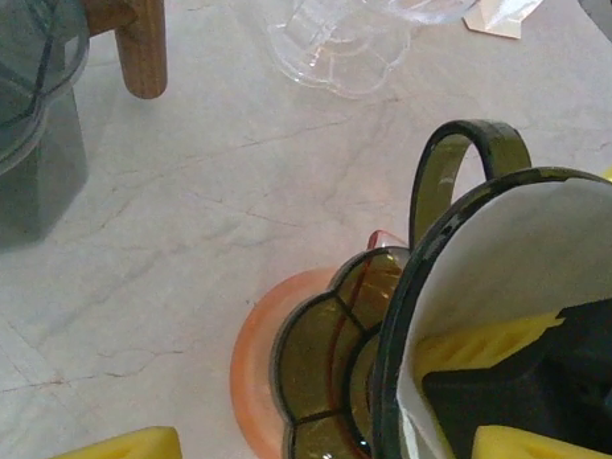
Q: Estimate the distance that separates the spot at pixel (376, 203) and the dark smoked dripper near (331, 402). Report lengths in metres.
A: 0.156 meters
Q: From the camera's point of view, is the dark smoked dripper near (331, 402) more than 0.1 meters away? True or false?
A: True
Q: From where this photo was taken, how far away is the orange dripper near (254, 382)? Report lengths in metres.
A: 0.241 meters
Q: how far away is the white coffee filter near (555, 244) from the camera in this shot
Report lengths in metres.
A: 0.123 meters
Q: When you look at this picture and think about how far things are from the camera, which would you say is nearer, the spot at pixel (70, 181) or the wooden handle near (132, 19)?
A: The wooden handle near (132, 19)
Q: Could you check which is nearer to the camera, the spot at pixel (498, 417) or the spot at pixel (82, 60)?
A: The spot at pixel (498, 417)
